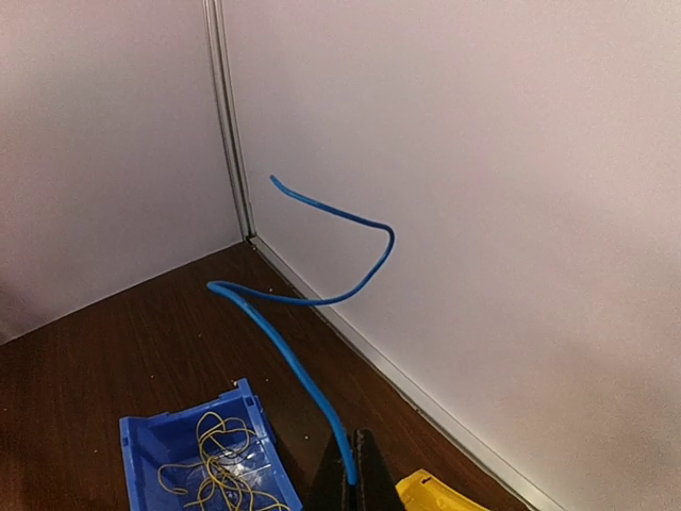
[request] Distance of the spot at pixel (192, 273) from the lens? Round it.
[reply] I'd estimate 71 centimeters.
[request] Is the spot at pixel (538, 438) nearer to the point the photo was taken from than the spot at pixel (100, 178)? Yes or no?
[reply] yes
[request] Estimate the camera's range to the spot at pixel (336, 311). Round it.
[reply] About 61 centimeters from the camera.
